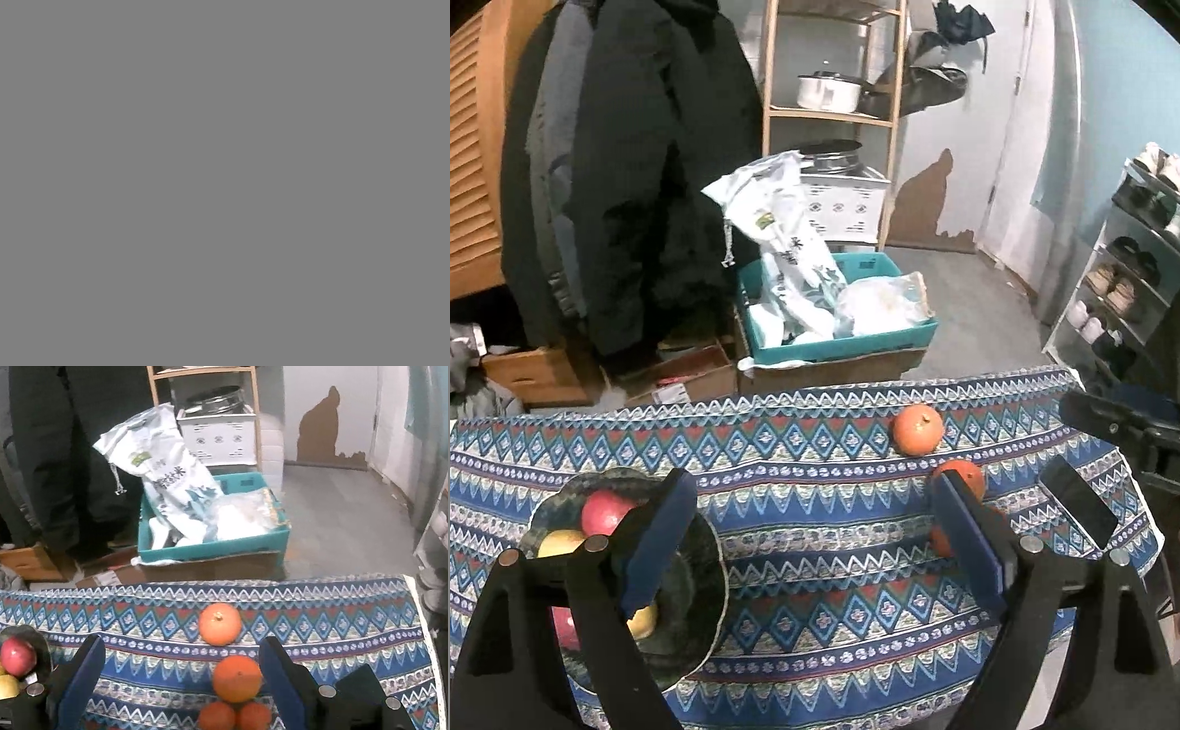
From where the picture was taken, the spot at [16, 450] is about 428 millimetres away.
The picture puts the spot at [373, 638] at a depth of 346 millimetres.
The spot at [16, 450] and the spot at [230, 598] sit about 612 millimetres from each other.
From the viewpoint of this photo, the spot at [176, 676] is 326 millimetres away.
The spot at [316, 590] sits 399 millimetres from the camera.
